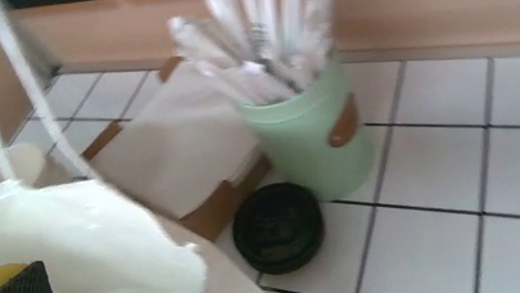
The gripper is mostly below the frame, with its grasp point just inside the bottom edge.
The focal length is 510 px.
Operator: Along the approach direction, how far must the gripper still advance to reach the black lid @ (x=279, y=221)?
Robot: 33.5 centimetres ahead.
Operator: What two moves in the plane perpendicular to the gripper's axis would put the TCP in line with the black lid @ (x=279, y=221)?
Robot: Shift 0.7 centimetres left and 26.3 centimetres down.
